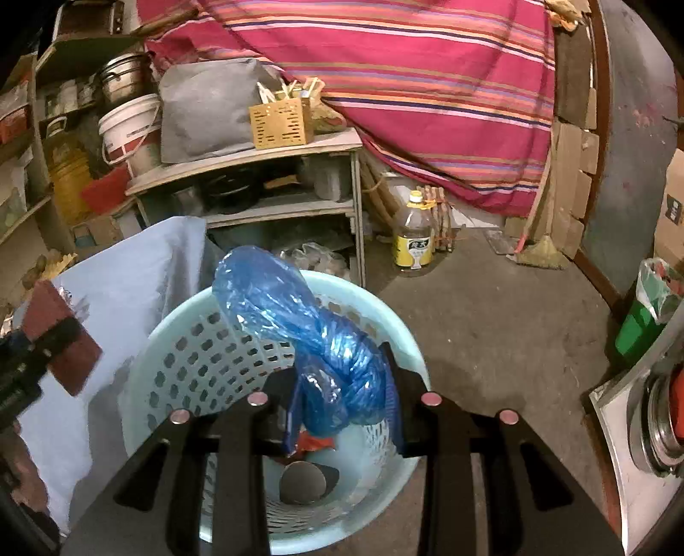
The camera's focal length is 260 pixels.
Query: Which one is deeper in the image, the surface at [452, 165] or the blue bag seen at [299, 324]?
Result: The surface at [452, 165] is further.
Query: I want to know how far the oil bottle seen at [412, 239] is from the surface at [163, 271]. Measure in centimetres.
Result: Approximately 82 cm.
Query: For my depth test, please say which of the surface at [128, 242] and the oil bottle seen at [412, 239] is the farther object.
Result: The farther one is the oil bottle seen at [412, 239].
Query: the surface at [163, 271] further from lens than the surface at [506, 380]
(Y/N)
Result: N
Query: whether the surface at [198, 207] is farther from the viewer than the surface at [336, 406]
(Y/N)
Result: Y
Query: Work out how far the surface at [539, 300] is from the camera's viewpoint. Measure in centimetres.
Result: 88 cm from the camera.
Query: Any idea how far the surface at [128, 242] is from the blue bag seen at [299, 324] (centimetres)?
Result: About 56 cm apart.
